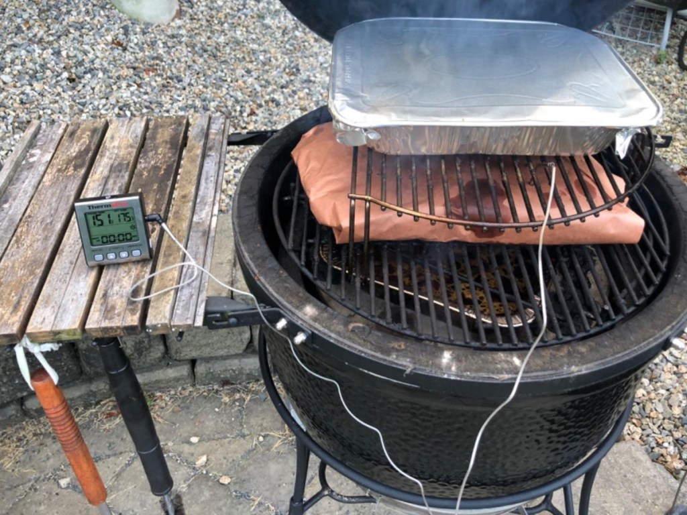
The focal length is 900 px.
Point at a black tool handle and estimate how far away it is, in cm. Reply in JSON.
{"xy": [135, 415], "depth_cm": 104.6}
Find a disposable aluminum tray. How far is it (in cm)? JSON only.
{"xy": [482, 89], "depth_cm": 90.5}
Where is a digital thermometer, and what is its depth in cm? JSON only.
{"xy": [113, 229], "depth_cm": 96.6}
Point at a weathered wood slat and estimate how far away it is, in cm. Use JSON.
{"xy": [69, 256], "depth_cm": 100.2}
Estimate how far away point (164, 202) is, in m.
1.078
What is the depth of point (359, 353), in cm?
83.4
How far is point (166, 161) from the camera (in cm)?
115.6
